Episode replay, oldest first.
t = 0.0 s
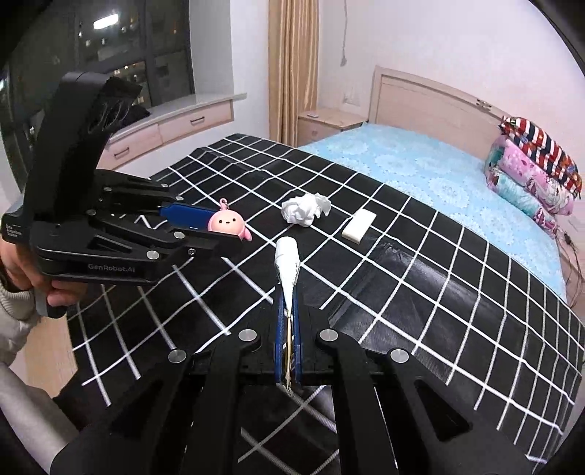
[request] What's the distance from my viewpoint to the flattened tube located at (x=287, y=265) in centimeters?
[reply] Looks like 12.3 centimetres.
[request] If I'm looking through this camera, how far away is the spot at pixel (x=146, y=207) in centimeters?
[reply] Depth: 15.3 centimetres.
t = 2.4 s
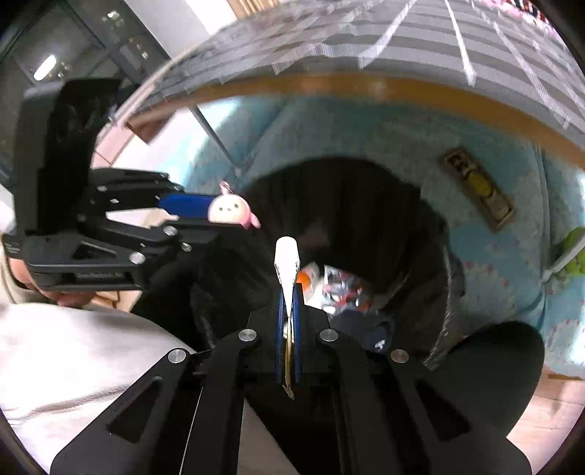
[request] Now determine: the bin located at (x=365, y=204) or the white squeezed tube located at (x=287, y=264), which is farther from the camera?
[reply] The bin is farther.
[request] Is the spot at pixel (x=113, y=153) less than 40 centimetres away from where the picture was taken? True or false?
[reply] false
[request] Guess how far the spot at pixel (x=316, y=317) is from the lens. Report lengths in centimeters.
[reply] Estimated at 9.3 centimetres.
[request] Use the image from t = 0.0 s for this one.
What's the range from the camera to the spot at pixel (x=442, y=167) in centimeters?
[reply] Close to 100.5 centimetres.
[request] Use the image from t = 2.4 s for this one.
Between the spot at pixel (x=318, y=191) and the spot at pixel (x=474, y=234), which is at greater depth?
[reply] The spot at pixel (x=474, y=234) sits farther back.
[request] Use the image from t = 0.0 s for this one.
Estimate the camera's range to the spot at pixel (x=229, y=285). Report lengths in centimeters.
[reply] Around 22.0 centimetres.
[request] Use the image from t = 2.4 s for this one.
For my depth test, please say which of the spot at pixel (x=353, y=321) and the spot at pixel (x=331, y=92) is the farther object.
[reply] The spot at pixel (x=353, y=321), by depth.
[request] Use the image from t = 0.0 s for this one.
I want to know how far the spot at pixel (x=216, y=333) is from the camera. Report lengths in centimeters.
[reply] 18.3 centimetres, roughly.
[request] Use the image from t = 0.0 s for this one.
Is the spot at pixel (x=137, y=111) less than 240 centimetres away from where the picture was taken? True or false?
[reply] true
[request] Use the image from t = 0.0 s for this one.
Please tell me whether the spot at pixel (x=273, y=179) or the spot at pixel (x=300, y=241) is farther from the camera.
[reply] The spot at pixel (x=273, y=179), by depth.
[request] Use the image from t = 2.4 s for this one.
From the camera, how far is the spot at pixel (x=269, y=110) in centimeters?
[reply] It's about 56.7 centimetres away.
